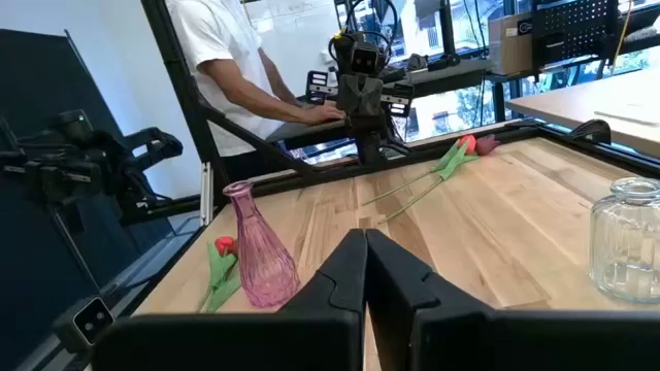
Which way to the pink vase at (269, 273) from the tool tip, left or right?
left
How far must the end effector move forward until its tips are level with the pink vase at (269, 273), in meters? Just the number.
0.244
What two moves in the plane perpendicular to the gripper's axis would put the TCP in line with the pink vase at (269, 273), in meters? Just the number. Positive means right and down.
(-0.091, 0.186)
